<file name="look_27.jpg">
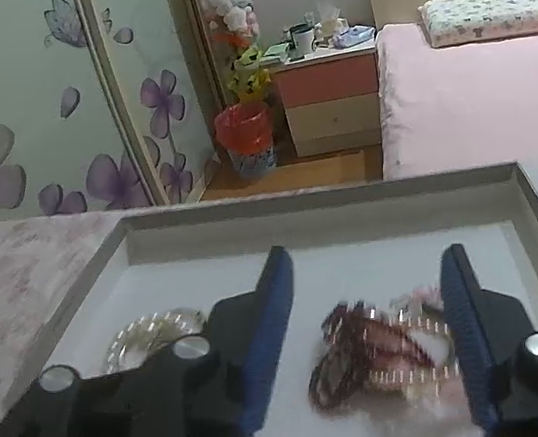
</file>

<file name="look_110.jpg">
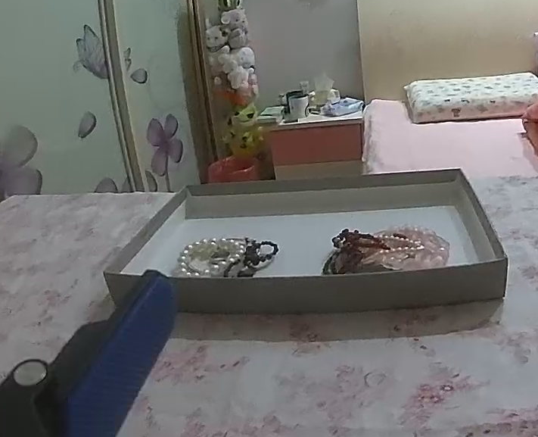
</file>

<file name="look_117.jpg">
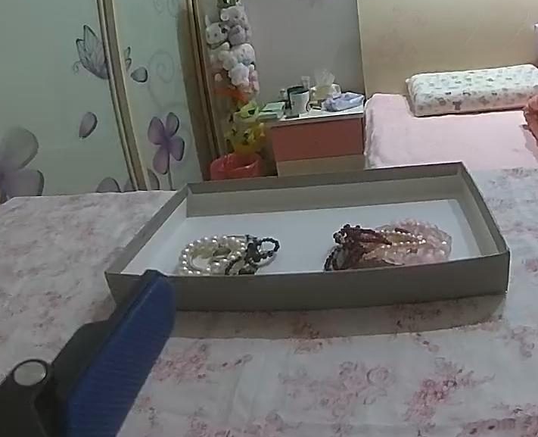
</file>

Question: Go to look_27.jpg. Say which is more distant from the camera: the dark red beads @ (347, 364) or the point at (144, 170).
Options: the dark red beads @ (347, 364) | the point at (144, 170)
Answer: the point at (144, 170)

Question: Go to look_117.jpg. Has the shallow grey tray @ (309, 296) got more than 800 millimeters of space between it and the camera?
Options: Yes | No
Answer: No

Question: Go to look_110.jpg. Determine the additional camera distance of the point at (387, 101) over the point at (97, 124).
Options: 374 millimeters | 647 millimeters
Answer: 647 millimeters

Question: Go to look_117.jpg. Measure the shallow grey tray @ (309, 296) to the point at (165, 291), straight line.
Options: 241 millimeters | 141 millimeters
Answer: 241 millimeters

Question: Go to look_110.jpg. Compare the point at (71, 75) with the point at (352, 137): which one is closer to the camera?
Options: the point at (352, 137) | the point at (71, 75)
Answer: the point at (71, 75)

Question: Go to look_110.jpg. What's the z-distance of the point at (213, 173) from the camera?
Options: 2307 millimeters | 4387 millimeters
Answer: 2307 millimeters

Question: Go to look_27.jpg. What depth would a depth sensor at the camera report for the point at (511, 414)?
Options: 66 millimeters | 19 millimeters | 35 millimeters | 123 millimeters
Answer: 66 millimeters

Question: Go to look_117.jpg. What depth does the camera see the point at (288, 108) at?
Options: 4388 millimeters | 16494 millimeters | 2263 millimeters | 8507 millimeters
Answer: 2263 millimeters

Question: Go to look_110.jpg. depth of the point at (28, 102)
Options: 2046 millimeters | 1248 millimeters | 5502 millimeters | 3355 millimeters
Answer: 1248 millimeters

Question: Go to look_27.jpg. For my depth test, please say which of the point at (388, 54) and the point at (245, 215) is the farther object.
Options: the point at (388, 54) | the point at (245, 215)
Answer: the point at (388, 54)

